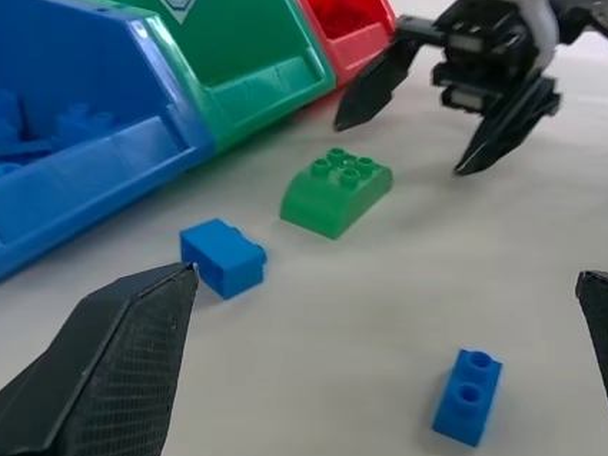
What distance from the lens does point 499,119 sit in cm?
29.3

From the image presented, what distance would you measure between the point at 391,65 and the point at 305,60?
0.05 metres

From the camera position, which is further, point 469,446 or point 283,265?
point 283,265

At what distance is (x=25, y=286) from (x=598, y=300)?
205mm

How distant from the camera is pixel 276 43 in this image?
0.37 m

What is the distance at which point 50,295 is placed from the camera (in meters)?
0.22

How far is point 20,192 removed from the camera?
0.678 feet

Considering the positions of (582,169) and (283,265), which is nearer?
(283,265)

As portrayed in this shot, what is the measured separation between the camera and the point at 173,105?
0.26 metres

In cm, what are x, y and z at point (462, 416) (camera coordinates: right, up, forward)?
(4.8, -5.7, 16.5)

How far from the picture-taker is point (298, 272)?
23.6 centimetres

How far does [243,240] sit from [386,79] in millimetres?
166

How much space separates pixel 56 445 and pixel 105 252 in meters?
0.19

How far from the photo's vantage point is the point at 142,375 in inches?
3.00

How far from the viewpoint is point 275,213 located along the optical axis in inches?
10.85

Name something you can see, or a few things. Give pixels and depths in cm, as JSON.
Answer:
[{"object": "small blue block", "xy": [467, 396], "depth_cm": 17.3}]

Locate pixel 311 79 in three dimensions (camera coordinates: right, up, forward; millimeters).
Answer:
(5, 89, 342)

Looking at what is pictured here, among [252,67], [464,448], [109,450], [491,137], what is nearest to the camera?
[109,450]
